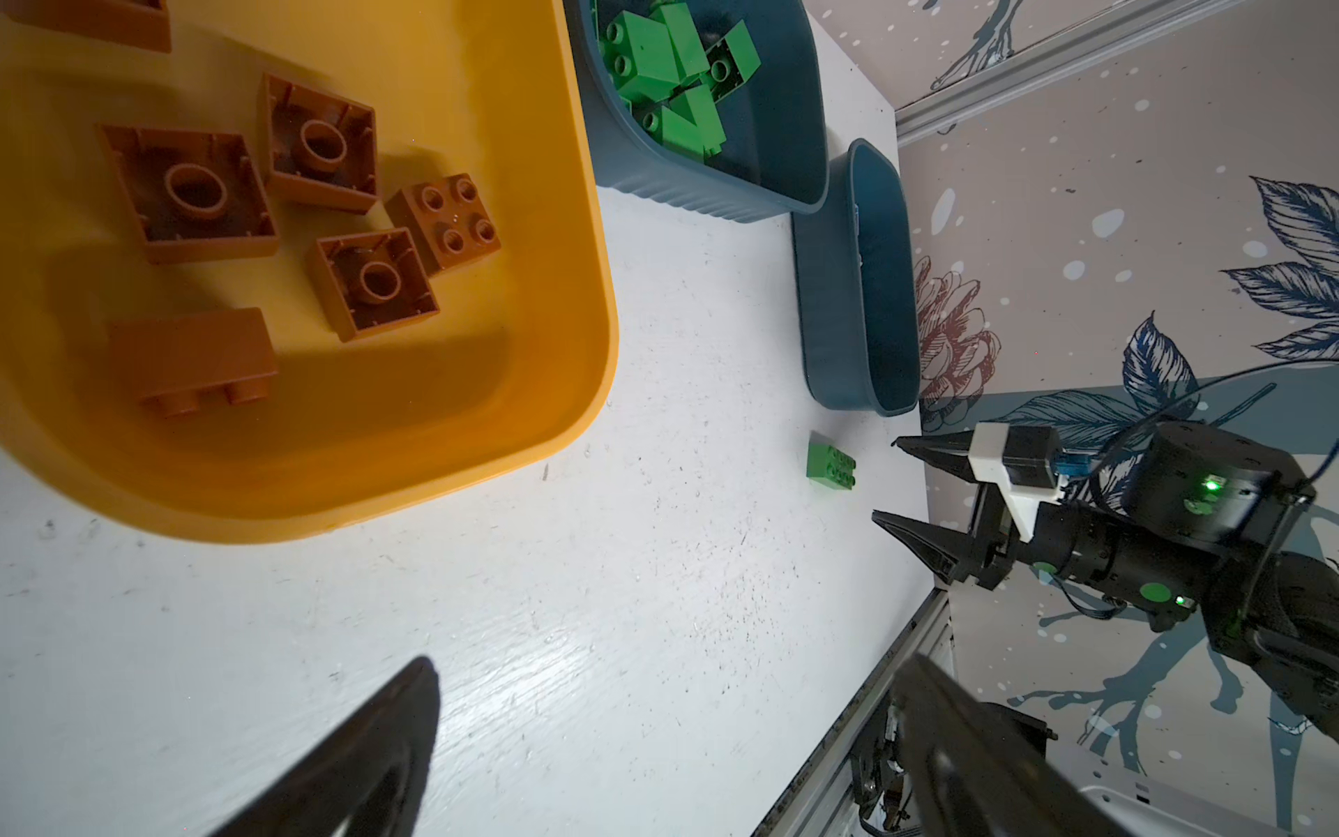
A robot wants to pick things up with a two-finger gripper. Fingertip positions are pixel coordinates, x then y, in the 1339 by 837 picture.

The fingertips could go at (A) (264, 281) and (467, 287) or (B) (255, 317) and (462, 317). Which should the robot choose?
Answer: B

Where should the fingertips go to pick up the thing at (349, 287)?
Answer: [[297, 183], [392, 398]]

